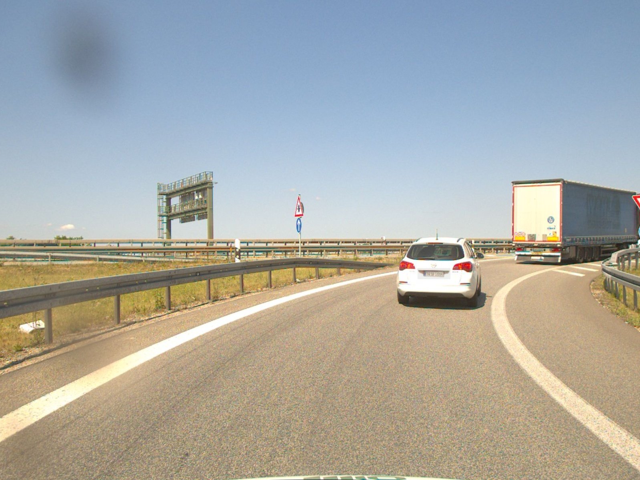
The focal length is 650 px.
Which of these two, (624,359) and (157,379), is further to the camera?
(624,359)

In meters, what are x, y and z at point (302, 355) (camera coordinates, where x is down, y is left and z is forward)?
(1.36, 0.22, 7.96)

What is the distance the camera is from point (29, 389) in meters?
5.86

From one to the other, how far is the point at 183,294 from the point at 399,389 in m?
9.78

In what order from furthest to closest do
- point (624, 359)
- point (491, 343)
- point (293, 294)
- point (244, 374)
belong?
point (293, 294) → point (491, 343) → point (624, 359) → point (244, 374)

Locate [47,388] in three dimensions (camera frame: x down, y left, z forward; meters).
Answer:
(1.29, 2.50, 5.92)

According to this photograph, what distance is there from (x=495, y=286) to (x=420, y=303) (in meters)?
5.55

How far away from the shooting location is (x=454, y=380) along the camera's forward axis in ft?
22.6

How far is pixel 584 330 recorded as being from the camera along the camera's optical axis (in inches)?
422

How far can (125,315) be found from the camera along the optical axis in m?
11.3

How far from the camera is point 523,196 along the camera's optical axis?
32.4 m

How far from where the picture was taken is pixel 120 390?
5.99 metres

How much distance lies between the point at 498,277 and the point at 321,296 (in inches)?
374

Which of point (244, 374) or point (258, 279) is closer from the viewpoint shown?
point (244, 374)

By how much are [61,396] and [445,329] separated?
657 centimetres

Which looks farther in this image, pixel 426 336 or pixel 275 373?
pixel 426 336

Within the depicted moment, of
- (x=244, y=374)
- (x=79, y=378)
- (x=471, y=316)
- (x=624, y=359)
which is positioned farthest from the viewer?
(x=471, y=316)

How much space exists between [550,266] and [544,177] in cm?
489

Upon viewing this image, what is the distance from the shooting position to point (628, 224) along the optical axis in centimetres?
4063

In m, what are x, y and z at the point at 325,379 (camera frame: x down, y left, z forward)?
(1.41, -0.05, 6.86)

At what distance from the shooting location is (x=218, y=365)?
23.8 ft

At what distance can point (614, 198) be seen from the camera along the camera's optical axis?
1513 inches

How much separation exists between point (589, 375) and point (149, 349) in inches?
205
